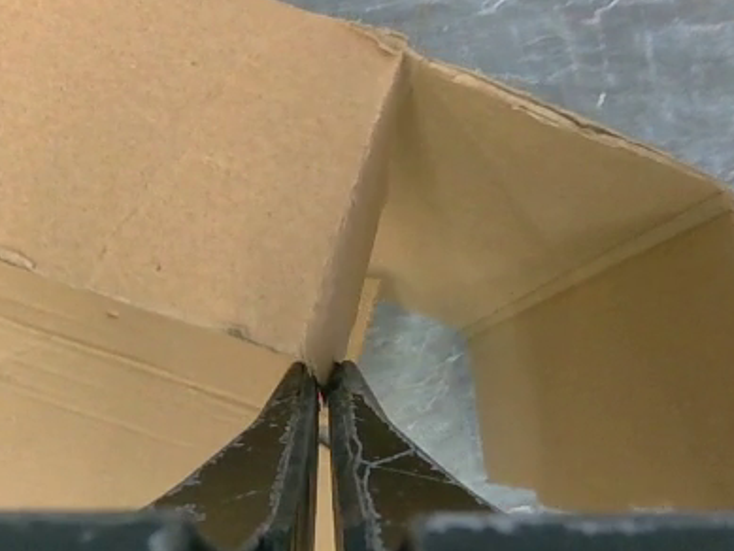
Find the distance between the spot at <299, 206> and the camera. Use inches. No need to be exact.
5 in.
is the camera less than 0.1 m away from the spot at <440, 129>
No.
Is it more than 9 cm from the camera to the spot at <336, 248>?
Yes.
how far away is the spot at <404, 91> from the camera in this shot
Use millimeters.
164 mm.
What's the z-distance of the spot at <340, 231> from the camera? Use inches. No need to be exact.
5 in.
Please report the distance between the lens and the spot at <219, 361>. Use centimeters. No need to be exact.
30 cm.
